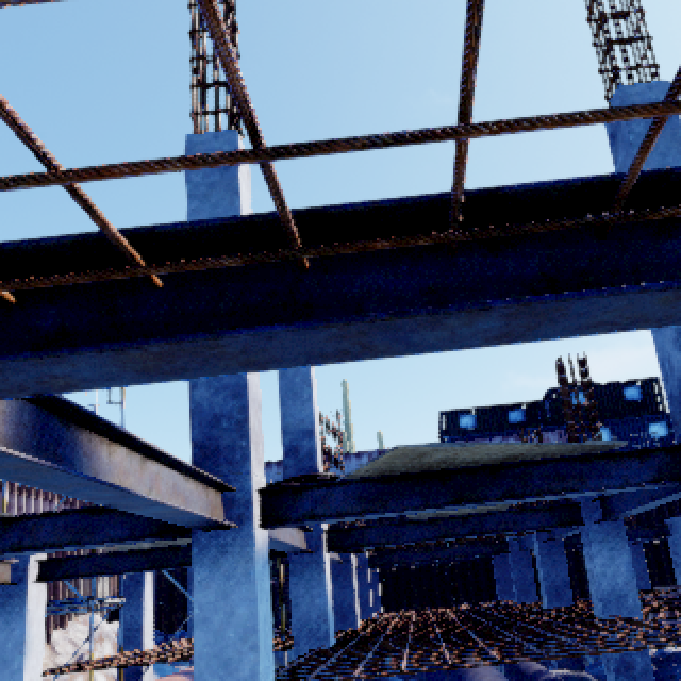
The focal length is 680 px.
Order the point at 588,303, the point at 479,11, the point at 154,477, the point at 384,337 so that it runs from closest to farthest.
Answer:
the point at 479,11 < the point at 588,303 < the point at 384,337 < the point at 154,477

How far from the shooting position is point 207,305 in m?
2.14

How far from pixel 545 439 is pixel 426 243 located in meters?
33.2

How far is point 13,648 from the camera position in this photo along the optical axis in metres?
11.2

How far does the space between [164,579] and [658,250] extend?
31.8m

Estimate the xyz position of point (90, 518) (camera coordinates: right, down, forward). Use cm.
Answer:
(-252, 184, 705)

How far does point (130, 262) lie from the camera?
201 cm

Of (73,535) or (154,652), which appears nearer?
(73,535)

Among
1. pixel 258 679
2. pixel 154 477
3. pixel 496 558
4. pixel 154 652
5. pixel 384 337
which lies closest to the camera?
pixel 384 337

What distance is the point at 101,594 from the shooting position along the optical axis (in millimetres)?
26677

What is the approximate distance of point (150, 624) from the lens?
53.4 ft

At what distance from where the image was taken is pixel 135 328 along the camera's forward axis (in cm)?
214

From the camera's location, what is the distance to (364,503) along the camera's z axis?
266 inches

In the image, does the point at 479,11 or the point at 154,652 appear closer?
the point at 479,11

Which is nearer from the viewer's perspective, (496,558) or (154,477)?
(154,477)

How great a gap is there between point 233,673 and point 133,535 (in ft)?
5.73

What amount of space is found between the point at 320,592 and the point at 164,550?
2.86m

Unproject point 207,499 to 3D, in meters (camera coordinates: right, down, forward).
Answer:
(-1.18, 1.46, 6.20)

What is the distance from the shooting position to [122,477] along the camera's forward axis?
446 centimetres

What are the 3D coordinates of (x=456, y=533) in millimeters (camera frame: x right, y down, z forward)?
(2014, 3319, 11303)

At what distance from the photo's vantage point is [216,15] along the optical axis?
122 centimetres

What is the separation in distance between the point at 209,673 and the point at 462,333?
210 inches

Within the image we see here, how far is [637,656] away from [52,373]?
427 inches
